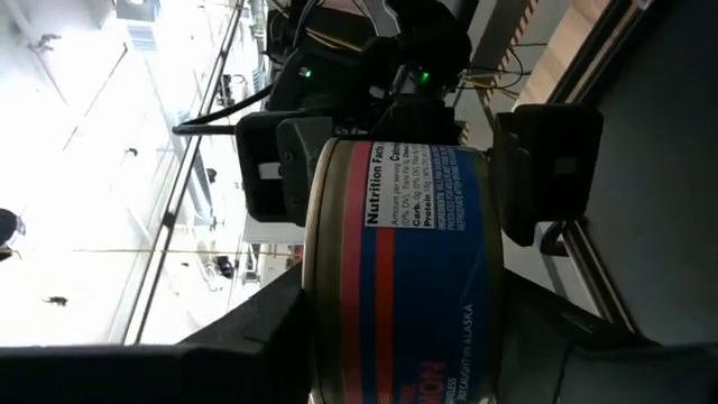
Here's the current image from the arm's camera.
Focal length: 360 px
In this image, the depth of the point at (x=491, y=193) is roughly 8.9 cm.
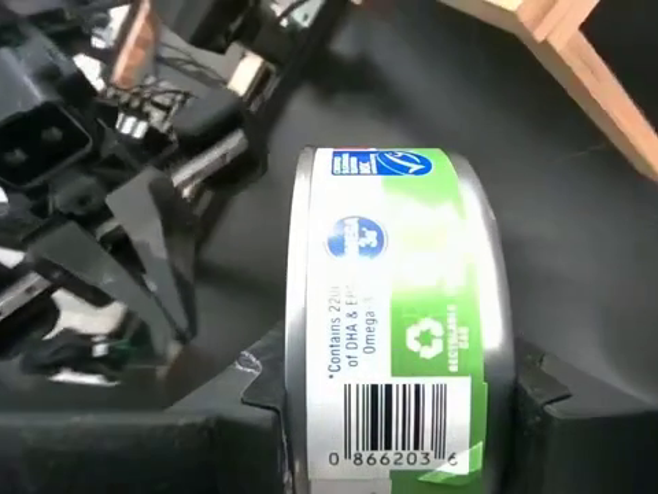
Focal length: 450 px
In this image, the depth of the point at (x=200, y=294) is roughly 63.5 cm.
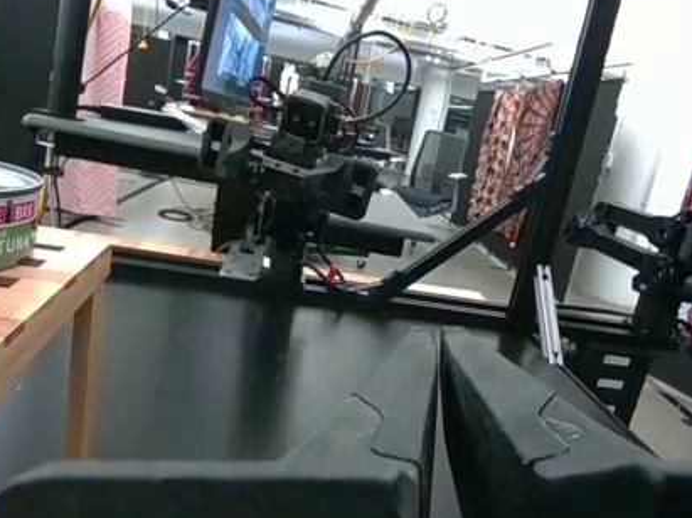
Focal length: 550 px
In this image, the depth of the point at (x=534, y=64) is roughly 510.3 cm.
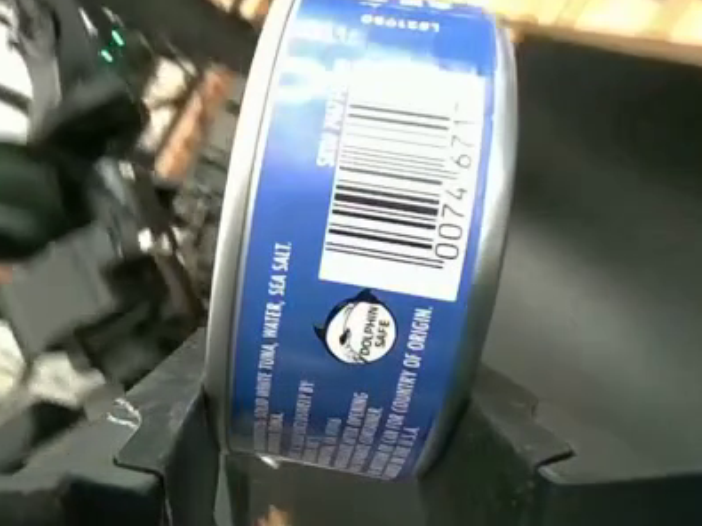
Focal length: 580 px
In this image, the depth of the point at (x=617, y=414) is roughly 38.8 cm.
